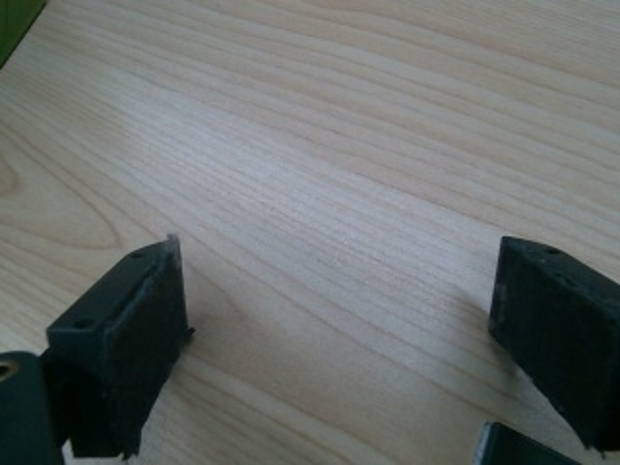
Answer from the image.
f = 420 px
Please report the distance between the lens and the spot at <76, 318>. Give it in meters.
0.066 meters
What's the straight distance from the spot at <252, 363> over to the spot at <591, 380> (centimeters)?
6.8 centimeters
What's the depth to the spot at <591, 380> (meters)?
0.071 meters
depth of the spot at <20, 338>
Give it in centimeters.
10.3 centimeters
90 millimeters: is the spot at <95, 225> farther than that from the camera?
yes
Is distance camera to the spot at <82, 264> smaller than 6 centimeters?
no
